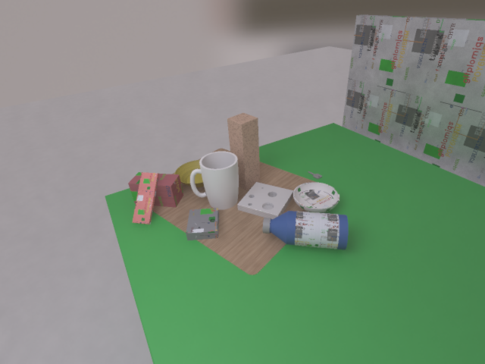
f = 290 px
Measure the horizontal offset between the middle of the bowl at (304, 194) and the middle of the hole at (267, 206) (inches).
4.3
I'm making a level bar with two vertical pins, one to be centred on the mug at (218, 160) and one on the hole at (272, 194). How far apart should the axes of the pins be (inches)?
4.6
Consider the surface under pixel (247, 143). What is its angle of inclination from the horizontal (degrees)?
90
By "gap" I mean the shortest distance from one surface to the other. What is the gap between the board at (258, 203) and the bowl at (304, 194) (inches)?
0.3
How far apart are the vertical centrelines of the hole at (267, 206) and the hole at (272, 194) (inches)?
1.8
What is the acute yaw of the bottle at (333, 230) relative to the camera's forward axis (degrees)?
76
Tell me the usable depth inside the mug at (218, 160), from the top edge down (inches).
4.2
